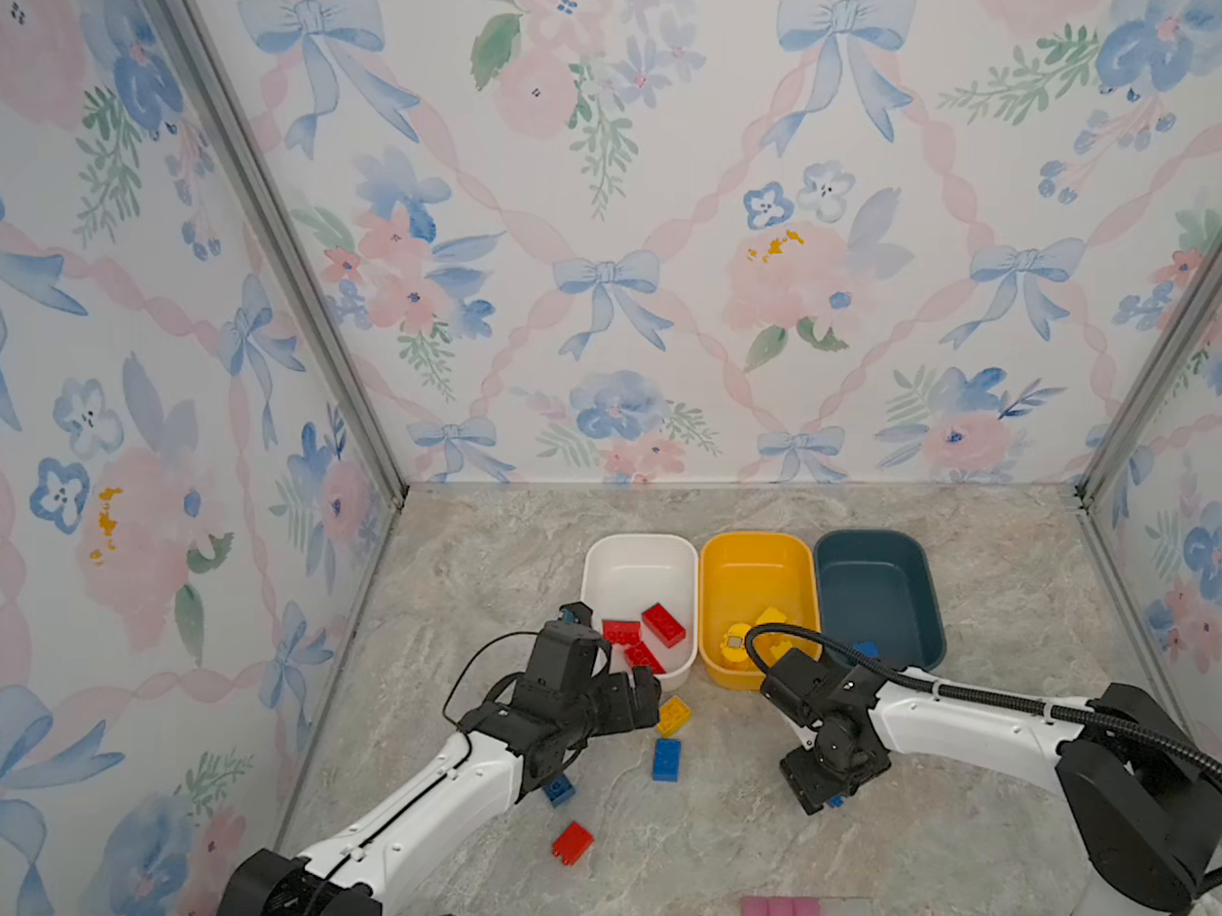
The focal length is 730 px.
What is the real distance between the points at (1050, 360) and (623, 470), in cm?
68.6
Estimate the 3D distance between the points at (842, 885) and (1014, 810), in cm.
23.6
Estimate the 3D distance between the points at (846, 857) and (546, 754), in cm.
42.2
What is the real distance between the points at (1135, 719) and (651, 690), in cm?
46.5
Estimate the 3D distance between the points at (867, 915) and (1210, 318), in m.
0.896
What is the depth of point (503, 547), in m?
1.149
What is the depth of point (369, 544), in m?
1.201
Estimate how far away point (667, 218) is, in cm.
92.6
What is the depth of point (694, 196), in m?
0.905
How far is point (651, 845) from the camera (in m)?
0.861
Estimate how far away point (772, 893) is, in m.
0.828
